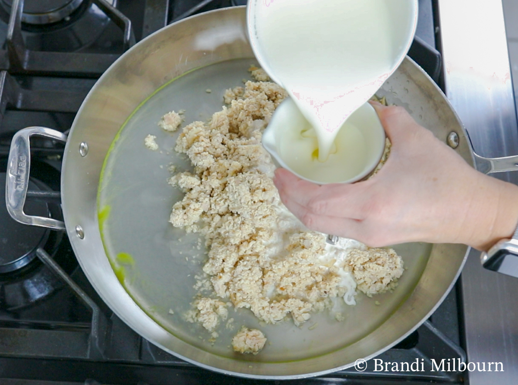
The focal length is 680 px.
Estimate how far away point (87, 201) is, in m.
0.605
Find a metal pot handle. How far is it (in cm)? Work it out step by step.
Pixel: (23, 178)
Opposite edges: (26, 223), (28, 127)
Size in pixels = √((28 − 26)² + (223 − 127)²) = 96 px
Physical size ≈ 7.6 cm
Distance from the camera = focal length × physical size ÷ size in pixels = 680 × 7.6 ÷ 96 = 53.8 cm
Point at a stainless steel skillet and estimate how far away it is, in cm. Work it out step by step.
Pixel: (155, 203)
Opposite edges: (24, 130), (416, 326)
Size in pixels = √((416 − 24)² + (326 − 130)²) = 438 px
Physical size ≈ 38.4 cm
Distance from the camera = focal length × physical size ÷ size in pixels = 680 × 38.4 ÷ 438 = 59.6 cm
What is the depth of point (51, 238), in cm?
58.3
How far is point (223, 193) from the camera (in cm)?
58.6
